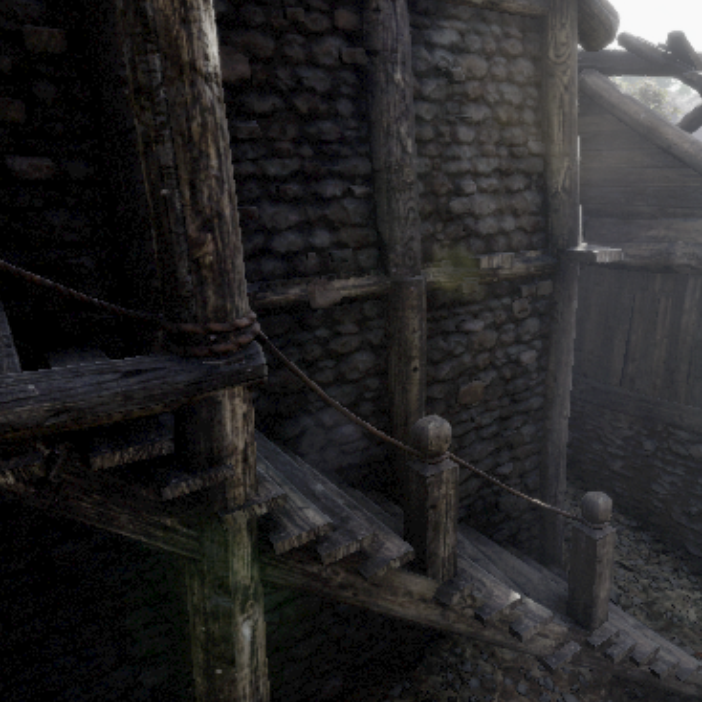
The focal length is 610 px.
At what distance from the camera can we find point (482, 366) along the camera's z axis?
7116 mm

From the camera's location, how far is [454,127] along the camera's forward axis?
6324mm

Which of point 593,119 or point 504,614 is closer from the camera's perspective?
point 504,614

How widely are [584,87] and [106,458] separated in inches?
401

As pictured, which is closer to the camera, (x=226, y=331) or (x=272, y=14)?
(x=226, y=331)

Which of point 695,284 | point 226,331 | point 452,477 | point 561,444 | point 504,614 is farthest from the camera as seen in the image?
point 695,284

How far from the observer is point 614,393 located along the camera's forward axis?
34.0 ft

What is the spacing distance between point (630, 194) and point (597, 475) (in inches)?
197

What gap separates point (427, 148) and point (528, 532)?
17.6 feet

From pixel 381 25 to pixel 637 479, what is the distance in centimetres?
830

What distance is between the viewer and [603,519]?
5341 millimetres

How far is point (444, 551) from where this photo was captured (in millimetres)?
4388

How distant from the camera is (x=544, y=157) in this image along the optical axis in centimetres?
704

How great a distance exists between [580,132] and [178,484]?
33.1 ft

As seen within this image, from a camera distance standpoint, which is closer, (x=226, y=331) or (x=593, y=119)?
(x=226, y=331)

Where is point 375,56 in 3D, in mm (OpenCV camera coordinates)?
(249, -2737, 5652)

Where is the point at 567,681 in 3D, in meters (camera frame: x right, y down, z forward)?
(2.66, 4.04, 7.32)

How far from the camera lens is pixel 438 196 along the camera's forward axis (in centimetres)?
637

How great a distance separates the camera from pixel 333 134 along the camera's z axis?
5.71 m

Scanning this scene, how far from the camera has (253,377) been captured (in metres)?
3.31

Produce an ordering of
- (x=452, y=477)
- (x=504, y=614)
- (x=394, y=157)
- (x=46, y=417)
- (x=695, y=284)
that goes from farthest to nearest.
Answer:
(x=695, y=284) → (x=394, y=157) → (x=504, y=614) → (x=452, y=477) → (x=46, y=417)

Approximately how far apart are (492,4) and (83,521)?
6.10 metres

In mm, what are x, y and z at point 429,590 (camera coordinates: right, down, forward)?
(575, 1709, 4365)
